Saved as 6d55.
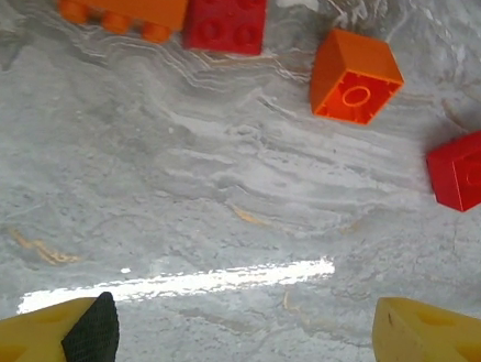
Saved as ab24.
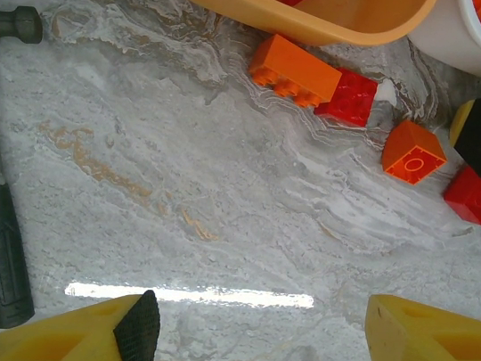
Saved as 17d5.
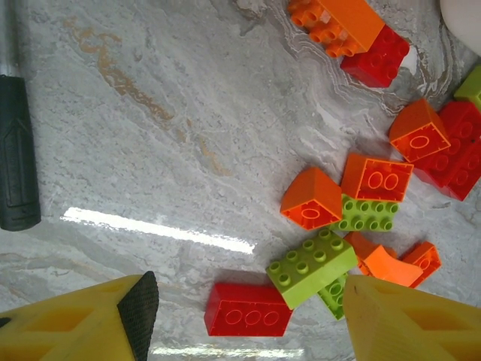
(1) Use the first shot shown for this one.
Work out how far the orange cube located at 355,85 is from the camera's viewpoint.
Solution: approximately 19.7 cm
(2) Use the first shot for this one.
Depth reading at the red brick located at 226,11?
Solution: approximately 17.6 cm
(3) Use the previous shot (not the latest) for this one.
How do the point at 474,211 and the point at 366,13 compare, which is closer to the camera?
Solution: the point at 366,13
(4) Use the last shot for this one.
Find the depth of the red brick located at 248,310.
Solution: approximately 21.9 cm
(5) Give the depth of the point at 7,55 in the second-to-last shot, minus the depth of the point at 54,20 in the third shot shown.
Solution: 4.1 cm
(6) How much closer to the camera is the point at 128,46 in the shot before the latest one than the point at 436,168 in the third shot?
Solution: 3.3 cm
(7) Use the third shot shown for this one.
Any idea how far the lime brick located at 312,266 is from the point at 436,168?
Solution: approximately 13.0 cm
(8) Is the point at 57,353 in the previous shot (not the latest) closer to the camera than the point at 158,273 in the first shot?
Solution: yep
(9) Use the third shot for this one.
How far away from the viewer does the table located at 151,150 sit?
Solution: approximately 18.2 cm
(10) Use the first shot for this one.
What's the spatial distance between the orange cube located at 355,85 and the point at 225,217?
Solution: approximately 8.9 cm
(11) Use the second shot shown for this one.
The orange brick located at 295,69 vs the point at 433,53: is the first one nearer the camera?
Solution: yep
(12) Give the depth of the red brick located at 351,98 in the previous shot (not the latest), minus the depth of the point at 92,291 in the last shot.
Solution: 15.0 cm
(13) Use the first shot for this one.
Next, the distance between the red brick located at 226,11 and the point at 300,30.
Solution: approximately 4.7 cm
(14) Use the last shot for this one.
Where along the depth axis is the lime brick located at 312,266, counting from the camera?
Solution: approximately 21.7 cm
